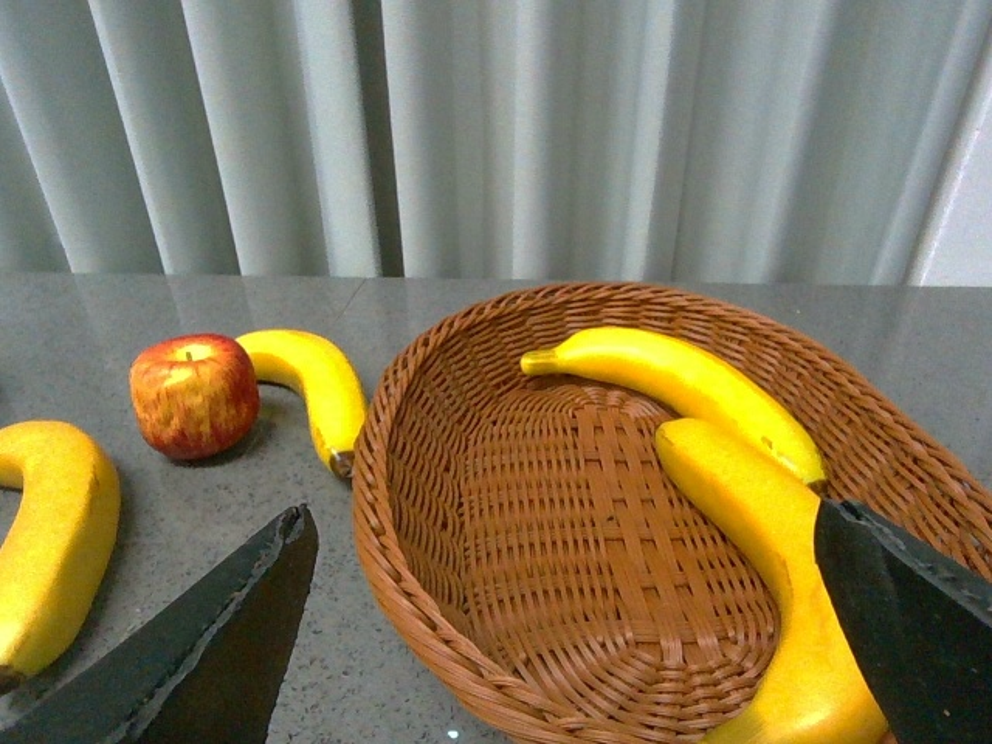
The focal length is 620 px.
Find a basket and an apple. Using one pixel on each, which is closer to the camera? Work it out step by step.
Basket: at (535, 557), depth: about 28.5 cm
Apple: at (194, 386), depth: about 33.8 cm
Comparison: 28.5 < 33.8
Closer to the camera: basket
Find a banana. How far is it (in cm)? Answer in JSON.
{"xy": [56, 549], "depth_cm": 26.1}
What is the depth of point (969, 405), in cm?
42.3
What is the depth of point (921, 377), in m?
0.46
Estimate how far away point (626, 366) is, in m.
0.39
